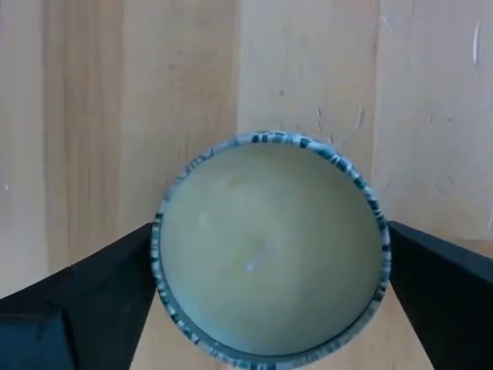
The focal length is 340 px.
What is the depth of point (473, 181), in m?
0.101
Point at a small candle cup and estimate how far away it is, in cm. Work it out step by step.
Position in the image: (271, 251)
Edges: (162, 301), (376, 200)
Size in the image = √((376 − 162)² + (301 − 200)²) = 237 px
True size ≈ 6.1 cm
Distance from the camera = focal length × true size ÷ size in the image = 340 × 6.1 ÷ 237 = 8.8 cm
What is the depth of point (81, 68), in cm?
11.8
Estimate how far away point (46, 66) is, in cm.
12.0
